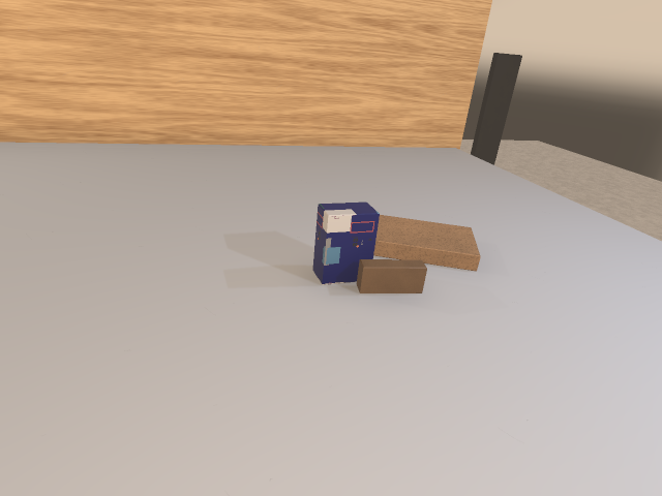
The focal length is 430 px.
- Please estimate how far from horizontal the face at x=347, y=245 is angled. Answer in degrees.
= 90
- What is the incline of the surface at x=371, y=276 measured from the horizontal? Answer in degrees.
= 90
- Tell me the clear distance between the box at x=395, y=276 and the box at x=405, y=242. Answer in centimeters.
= 4.8
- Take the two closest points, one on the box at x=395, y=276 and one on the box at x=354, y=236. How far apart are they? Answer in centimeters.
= 0.5
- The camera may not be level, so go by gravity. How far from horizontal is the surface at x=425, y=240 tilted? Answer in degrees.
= 0
